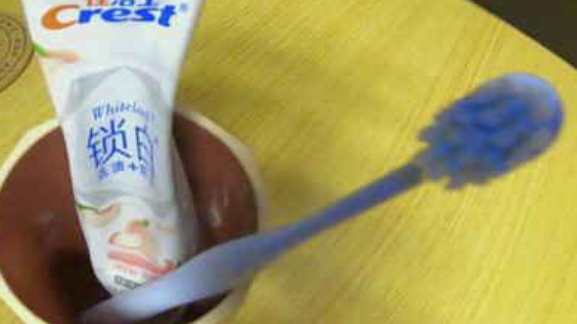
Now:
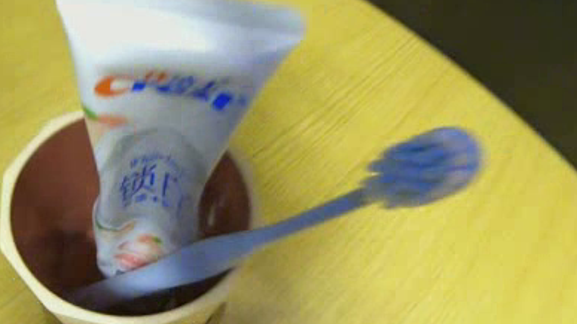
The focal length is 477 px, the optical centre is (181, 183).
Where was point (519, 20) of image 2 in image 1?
out of view
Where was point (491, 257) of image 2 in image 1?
[285, 23]
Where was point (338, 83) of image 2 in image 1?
out of view
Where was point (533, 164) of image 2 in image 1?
out of view
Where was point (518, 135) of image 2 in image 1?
out of view
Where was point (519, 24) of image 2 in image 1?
out of view
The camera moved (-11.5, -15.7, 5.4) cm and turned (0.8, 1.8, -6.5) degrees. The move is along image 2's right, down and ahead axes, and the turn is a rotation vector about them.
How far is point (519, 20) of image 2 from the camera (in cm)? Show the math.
Match in image 1: out of view, so can't triangulate
Estimated depth ~ 23.4 cm
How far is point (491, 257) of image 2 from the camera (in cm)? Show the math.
Match in image 1: (285, 23)
Lens distortion: too large to triangulate
Estimated depth ~ 24.2 cm
